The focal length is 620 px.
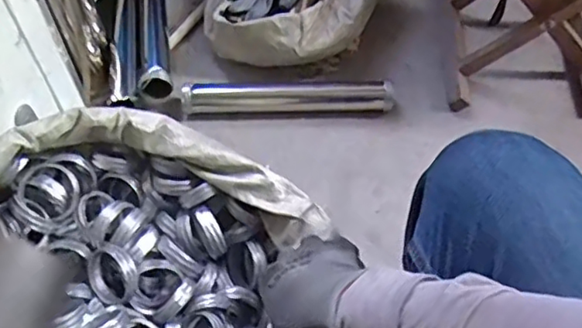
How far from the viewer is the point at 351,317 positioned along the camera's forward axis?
17.14 inches

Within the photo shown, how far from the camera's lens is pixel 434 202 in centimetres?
49.2

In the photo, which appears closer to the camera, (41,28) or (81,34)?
(41,28)

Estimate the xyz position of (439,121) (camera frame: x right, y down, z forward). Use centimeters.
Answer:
(26.3, -7.4, 109.4)

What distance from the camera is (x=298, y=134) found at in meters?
1.045

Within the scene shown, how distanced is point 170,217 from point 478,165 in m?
0.331

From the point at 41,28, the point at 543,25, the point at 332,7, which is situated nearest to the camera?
the point at 41,28

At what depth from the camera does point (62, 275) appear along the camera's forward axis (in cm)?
61.7

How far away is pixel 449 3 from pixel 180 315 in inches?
34.01

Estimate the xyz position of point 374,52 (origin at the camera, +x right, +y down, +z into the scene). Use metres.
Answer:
(0.162, -0.214, 1.193)

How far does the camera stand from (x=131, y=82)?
1.059 metres

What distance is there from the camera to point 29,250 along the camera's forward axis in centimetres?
60.7

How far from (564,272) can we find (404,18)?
2.924 feet

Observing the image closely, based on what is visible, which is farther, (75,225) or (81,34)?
(81,34)

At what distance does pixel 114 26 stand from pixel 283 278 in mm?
813

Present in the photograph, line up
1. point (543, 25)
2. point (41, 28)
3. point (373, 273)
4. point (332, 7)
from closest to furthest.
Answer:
point (373, 273)
point (41, 28)
point (543, 25)
point (332, 7)

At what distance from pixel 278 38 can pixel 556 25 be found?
1.513ft

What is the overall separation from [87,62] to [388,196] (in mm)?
553

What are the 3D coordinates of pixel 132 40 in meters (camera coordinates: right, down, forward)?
(-0.289, -0.225, 1.131)

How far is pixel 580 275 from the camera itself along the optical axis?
0.415 meters

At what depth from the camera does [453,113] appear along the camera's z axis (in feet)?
3.610

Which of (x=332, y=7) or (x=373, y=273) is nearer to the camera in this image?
(x=373, y=273)

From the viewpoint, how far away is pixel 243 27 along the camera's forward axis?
42.39 inches
